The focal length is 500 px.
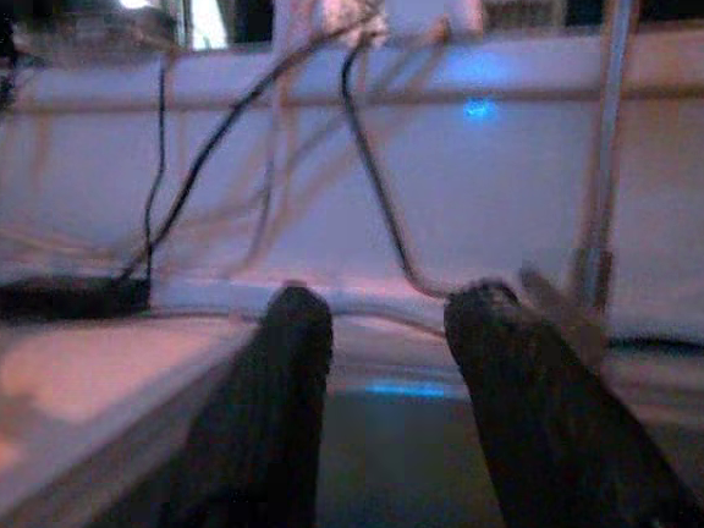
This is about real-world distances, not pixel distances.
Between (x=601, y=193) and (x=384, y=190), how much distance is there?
162mm

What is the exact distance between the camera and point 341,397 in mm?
345

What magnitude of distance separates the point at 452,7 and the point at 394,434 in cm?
29.5

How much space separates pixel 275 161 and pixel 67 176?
0.232 meters

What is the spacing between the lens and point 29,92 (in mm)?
473

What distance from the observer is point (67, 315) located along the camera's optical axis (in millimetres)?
462

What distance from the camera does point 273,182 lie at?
0.425 metres

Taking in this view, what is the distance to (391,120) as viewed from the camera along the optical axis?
0.384m

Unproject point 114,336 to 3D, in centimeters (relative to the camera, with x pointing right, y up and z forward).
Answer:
(-20.4, -6.2, 42.5)

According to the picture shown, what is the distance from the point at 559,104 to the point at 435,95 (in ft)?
0.292

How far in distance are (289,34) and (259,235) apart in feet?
0.604

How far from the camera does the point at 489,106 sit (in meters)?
0.363

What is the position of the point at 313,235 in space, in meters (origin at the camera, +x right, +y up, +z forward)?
(-0.033, 0.025, 0.434)

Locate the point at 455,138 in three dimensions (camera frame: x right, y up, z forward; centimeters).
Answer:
(8.0, 9.6, 37.4)

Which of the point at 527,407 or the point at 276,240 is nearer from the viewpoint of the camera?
the point at 527,407

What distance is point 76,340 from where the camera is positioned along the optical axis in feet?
1.381

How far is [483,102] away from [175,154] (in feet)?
0.894

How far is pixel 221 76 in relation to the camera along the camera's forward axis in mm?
410

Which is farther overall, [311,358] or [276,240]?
[276,240]

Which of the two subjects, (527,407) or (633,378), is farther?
(633,378)

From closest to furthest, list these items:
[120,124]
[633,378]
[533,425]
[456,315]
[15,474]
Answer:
[533,425] → [456,315] → [15,474] → [633,378] → [120,124]

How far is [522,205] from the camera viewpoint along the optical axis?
371mm

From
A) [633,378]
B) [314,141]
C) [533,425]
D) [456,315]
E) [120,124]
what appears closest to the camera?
[533,425]
